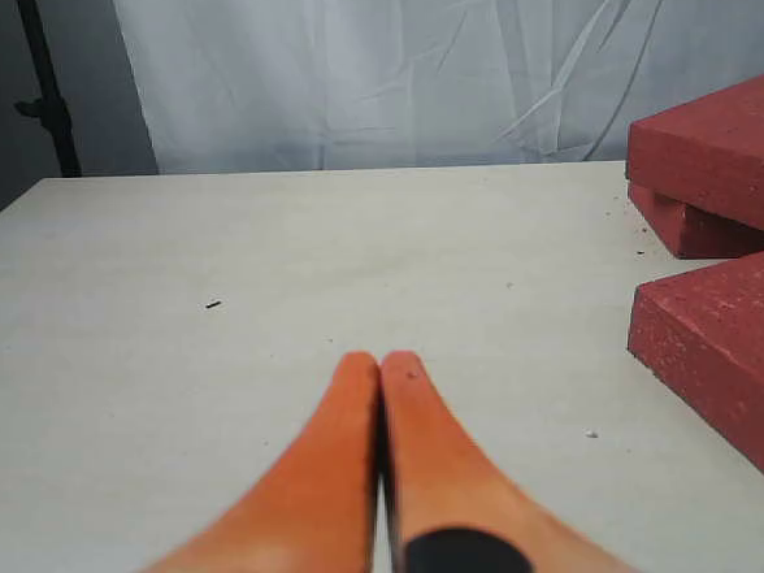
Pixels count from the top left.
Suppose two copies of the lone brick at (725, 341) slid sideways at the same speed in opposite directions. Which way, right or left, is the one that exits the photo first going?
1. left 2. right
-> 2
If objects in the photo were listed from top to bottom, which of the lone brick at (725, 341) or the stacked brick at (719, 144) would come earlier?
1. the lone brick 2. the stacked brick
-> 2
If a gradient fades the image to black at its bottom edge, which of the stacked brick at (719, 144) or the lone brick at (725, 341) would be dimmed more?
1. the lone brick 2. the stacked brick
-> 1
